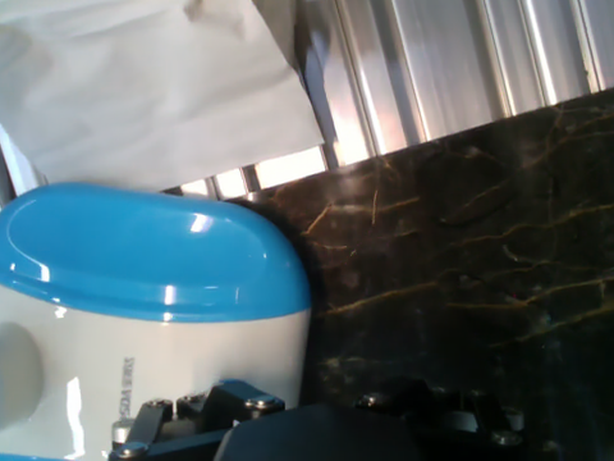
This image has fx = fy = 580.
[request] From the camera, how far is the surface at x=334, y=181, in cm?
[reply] Looks like 27.1 cm.
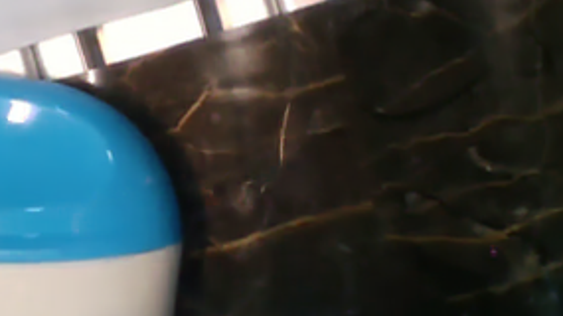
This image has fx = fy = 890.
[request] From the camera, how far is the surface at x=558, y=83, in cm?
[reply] Looks like 27.7 cm.
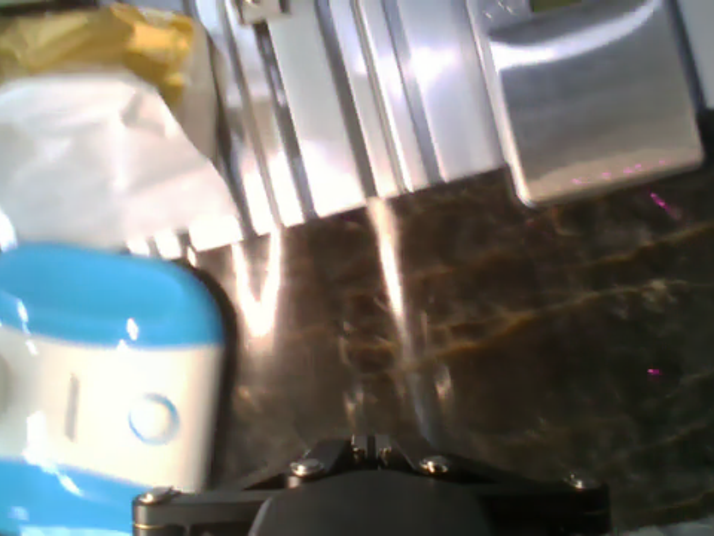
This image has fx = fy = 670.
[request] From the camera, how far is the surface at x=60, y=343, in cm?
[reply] Looks like 39.1 cm.
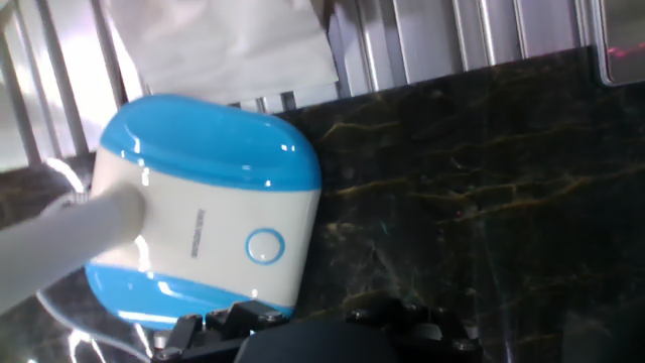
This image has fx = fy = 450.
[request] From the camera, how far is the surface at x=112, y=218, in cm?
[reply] Looks like 28.0 cm.
